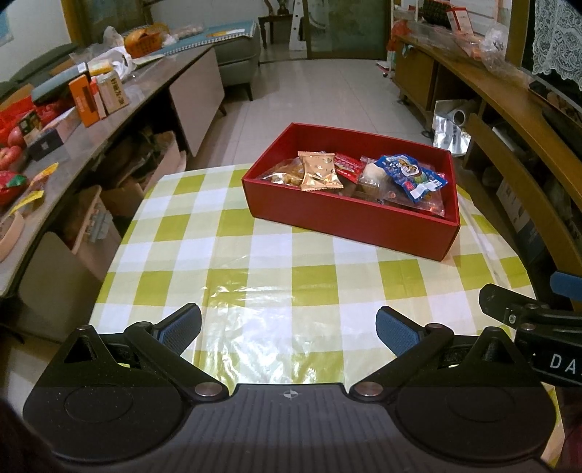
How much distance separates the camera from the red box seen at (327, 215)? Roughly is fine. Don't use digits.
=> thirty-four centimetres
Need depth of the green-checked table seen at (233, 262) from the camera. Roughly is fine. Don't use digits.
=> thirty-six centimetres
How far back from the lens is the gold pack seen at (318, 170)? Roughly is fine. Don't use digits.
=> thirty-four centimetres
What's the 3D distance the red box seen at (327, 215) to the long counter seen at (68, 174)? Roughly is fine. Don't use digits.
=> forty-two centimetres
